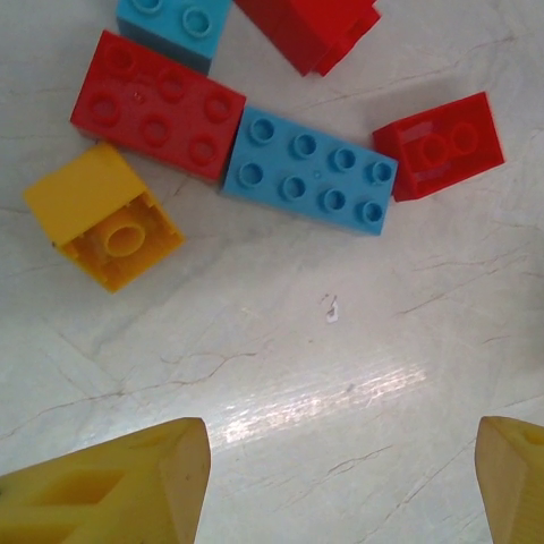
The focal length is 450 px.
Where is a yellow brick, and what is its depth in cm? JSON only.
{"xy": [105, 217], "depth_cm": 13.2}
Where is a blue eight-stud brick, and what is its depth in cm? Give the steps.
Pixel: (311, 170)
Edge pixels: (233, 148), (391, 194)
Span in pixels = √((391 - 233)² + (194 - 148)²) = 165 px
Physical span ≈ 6.3 cm
Depth = focal length · physical span / span in pixels = 450 · 6.3 / 165 = 17.2 cm
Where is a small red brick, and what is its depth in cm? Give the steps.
Pixel: (438, 144)
Edge pixels: (426, 111), (455, 183)
Span in pixels = √((455 - 426)² + (183 - 111)²) = 78 px
Physical span ≈ 3.2 cm
Depth = focal length · physical span / span in pixels = 450 · 3.2 / 78 = 18.5 cm
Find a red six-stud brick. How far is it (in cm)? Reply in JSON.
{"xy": [158, 105], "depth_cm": 14.5}
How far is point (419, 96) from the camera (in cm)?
20.1
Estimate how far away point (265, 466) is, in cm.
18.9
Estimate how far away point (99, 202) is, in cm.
13.3
